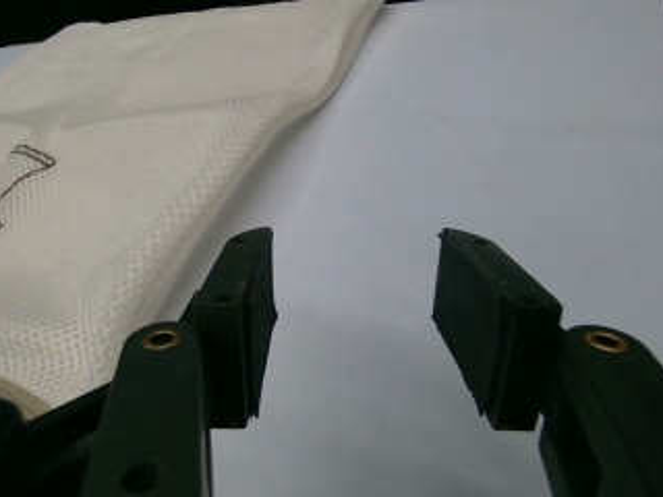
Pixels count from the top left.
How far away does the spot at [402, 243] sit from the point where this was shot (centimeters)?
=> 20.1
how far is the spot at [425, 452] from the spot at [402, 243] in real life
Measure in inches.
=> 3.5
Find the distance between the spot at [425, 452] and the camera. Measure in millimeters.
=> 143
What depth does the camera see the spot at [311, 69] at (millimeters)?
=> 303
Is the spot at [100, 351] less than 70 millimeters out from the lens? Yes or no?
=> No.
